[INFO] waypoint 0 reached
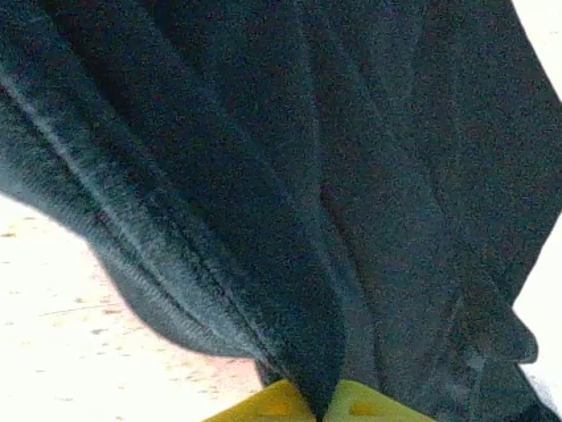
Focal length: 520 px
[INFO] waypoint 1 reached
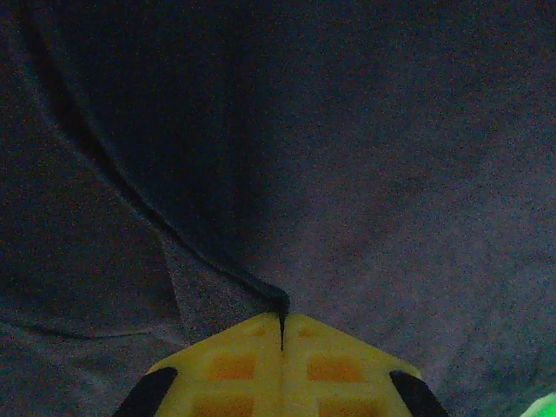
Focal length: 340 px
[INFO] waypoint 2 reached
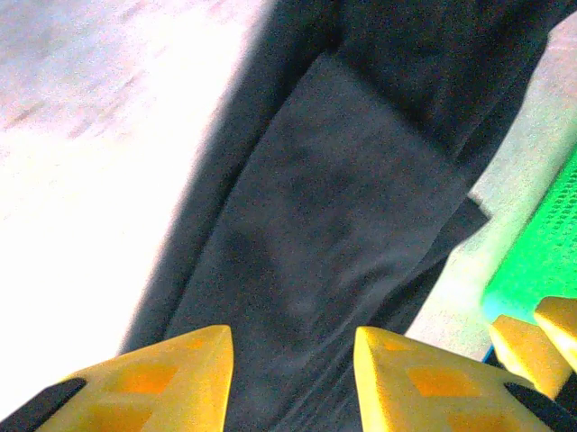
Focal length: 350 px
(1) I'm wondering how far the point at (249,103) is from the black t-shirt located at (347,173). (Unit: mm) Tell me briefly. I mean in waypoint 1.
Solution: Somewhere around 55 millimetres.
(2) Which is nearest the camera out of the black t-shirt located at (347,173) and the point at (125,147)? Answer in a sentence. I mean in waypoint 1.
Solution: The point at (125,147) is nearer.
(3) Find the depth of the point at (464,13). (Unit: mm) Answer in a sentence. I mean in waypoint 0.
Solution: It's roughly 281 millimetres from the lens.
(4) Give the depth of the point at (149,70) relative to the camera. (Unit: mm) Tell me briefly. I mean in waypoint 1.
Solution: 99 millimetres, roughly.
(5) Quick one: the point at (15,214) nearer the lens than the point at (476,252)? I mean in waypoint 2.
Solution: yes
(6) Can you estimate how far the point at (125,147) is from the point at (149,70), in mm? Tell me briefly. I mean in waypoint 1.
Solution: About 24 millimetres.
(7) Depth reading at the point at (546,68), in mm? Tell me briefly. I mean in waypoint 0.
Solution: Close to 323 millimetres.
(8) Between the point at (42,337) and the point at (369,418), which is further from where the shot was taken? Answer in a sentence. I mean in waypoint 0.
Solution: The more distant is the point at (42,337).
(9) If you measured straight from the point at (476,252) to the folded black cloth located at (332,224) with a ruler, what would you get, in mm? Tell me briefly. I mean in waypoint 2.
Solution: Straight line: 269 millimetres.
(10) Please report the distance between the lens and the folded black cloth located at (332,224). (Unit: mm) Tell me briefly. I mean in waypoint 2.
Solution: Somewhere near 170 millimetres.
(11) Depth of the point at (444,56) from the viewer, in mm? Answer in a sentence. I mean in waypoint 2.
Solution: Its depth is about 201 millimetres.
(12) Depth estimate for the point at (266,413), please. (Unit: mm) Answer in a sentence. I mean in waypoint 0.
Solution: Its depth is about 77 millimetres.
